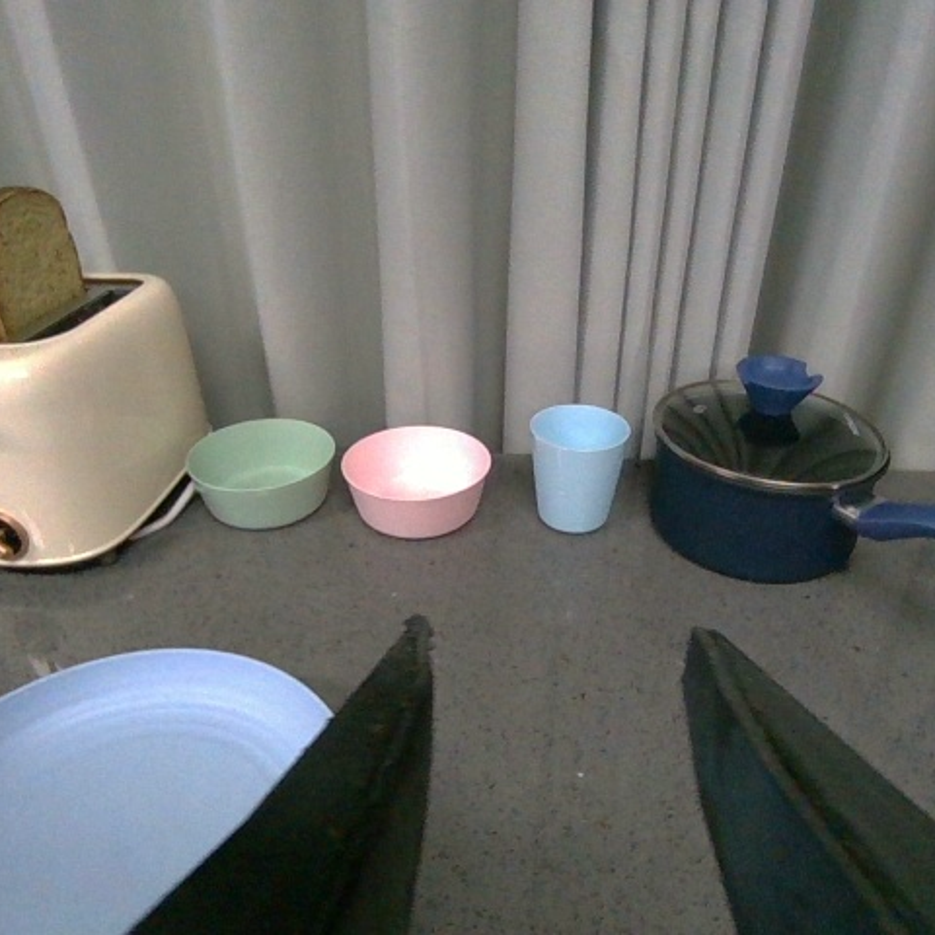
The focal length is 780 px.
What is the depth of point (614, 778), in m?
0.408
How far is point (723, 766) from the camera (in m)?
0.086
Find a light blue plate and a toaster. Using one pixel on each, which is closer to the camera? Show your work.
Light blue plate: at (84, 789), depth ≈ 38.5 cm
Toaster: at (45, 417), depth ≈ 49.8 cm
Compare the depths: 38.5 < 49.8
Closer to the camera: light blue plate
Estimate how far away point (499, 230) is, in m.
0.646
